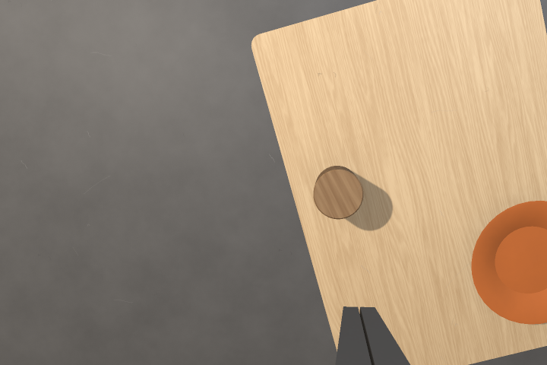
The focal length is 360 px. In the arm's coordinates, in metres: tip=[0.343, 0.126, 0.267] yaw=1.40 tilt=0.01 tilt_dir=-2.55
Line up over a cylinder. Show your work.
Cylinder: at (338, 192)
Where the gripper would land: (336, 194)
Error right in the image ~ 0.002 m
Error up in the image ~ 0.001 m
Image right, in the arm's axes = (cos(yaw), sin(yaw)) = (cos(1.40), sin(1.40)) = (0.170, 0.985)
Image up, in the arm's axes = (-sin(yaw), cos(yaw)) = (-0.985, 0.170)
Move = error right * image right + error up * image up = 0.002 * (0.170, 0.985) + 0.001 * (-0.985, 0.170) = (-0.001, 0.002) m
New position = tip + move = (0.343, 0.126) + (-0.001, 0.002) = (0.342, 0.128) m
Length of the move = sqrt((-0.001)**2 + 0.002**2) = 0.002 m
Lined up to begin with (within 0.02 m)? 0.002 < 0.02, so yes
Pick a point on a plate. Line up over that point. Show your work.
Plate: at (535, 262)
Where the gripper would land: (336, 194)
Error right in the image ~ 0.236 m
Error up in the image ~ -0.084 m
Image right, in the arm's axes = (cos(yaw), sin(yaw)) = (cos(1.40), sin(1.40)) = (0.170, 0.985)
Image up, in the arm's axes = (-sin(yaw), cos(yaw)) = (-0.985, 0.170)
Move = error right * image right + error up * image up = 0.236 * (0.170, 0.985) + (-0.084) * (-0.985, 0.170) = (0.123, 0.218) m
New position = tip + move = (0.343, 0.126) + (0.123, 0.218) = (0.466, 0.344) m
Length of the move = sqrt(0.123**2 + 0.218**2) = 0.250 m
Lined up to begin with (within 0.02 m)? 0.250 >= 0.02, so no
